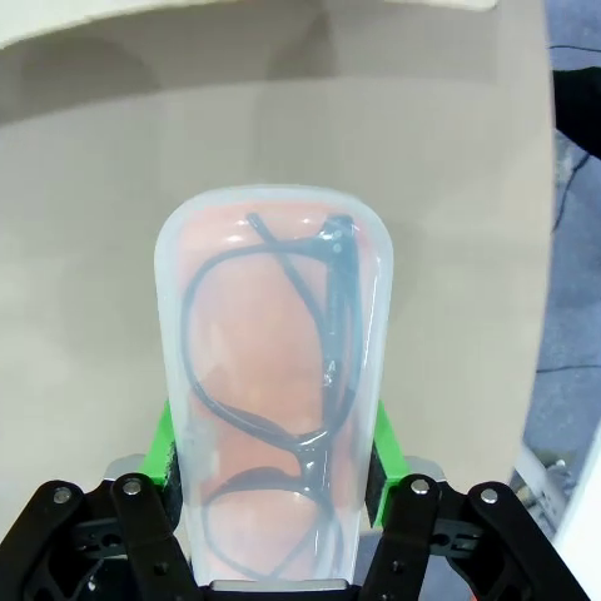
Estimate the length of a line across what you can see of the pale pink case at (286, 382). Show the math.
Physical size ≈ 5.6 cm
Opposite edges: (168, 386), (380, 380)
Size in pixels = √((380 - 168)² + (386 - 380)²) = 212 px
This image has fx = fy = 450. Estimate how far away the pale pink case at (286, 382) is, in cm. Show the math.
Distance from the camera = focal length × physical size / size in pixels = 450 × 5.6 / 212 = 11.9 cm
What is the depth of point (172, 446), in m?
0.117
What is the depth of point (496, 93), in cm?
20.6
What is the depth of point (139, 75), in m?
0.190
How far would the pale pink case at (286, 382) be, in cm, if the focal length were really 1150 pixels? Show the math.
Distance from the camera = focal length × physical size / size in pixels = 1150 × 5.6 / 212 = 30.4 cm
